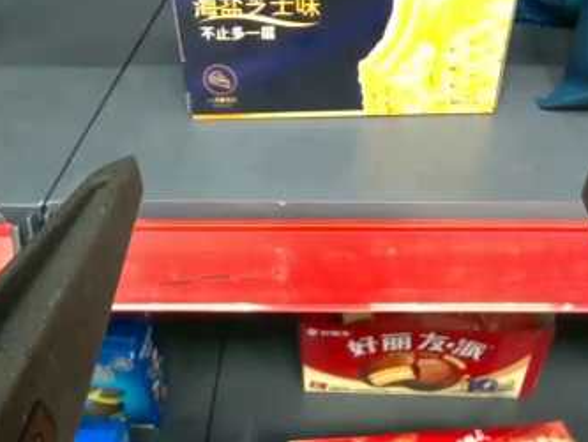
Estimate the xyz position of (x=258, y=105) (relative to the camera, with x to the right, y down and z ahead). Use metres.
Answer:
(-0.018, -0.061, 0.302)

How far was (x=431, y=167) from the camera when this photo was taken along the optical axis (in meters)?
0.27

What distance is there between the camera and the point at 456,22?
0.28m

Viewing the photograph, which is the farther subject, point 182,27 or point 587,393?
point 587,393

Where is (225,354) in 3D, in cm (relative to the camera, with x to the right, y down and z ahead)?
(-8.0, 15.8, 69.6)

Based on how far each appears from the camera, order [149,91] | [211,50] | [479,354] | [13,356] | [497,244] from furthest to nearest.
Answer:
[479,354] > [149,91] > [211,50] > [497,244] > [13,356]

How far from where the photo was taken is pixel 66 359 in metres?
0.09

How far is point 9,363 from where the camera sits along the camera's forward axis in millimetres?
77

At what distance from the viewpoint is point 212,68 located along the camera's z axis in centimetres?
28.6

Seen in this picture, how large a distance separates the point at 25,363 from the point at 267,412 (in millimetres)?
588

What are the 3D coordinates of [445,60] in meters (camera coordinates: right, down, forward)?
(0.078, -0.082, 0.289)

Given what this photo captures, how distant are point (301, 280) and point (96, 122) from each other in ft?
0.48

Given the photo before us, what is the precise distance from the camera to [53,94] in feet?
1.10

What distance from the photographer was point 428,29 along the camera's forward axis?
0.907 ft

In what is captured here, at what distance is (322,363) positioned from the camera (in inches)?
24.64

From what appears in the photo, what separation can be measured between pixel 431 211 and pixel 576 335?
0.55m

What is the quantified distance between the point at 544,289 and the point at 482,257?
0.104ft

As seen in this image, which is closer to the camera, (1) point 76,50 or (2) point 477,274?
(2) point 477,274

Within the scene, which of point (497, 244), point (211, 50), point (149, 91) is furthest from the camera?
point (149, 91)

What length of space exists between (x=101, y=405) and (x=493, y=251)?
1.520 ft

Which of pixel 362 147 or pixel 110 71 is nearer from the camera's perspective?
pixel 362 147

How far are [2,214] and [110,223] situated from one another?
0.17 metres

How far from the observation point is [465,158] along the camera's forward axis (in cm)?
27.5
